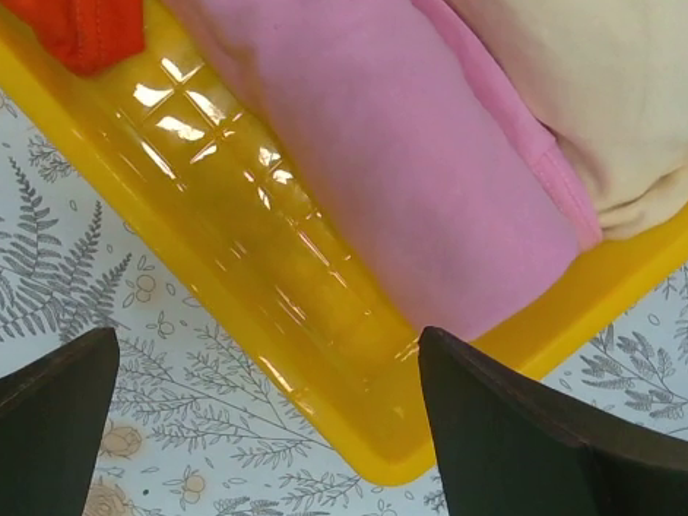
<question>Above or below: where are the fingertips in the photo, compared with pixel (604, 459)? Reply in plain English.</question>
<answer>The fingertips appear above pixel (604, 459) in the photo.</answer>
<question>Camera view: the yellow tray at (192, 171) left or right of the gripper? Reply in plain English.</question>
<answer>That's left.</answer>
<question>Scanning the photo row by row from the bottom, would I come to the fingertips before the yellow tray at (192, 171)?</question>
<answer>Yes.</answer>
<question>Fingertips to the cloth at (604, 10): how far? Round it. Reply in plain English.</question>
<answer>It measures 17cm.</answer>
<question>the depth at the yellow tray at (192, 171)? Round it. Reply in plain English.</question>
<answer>Its depth is about 26cm.</answer>
